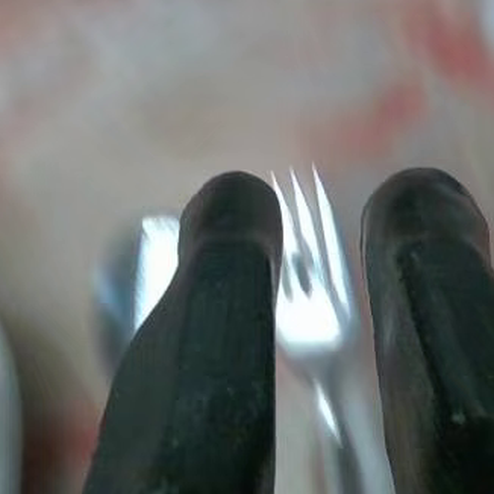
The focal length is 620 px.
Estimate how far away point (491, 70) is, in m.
0.212
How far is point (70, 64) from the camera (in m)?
0.265
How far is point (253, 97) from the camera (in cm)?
22.7
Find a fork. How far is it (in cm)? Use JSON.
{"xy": [317, 317], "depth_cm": 15.9}
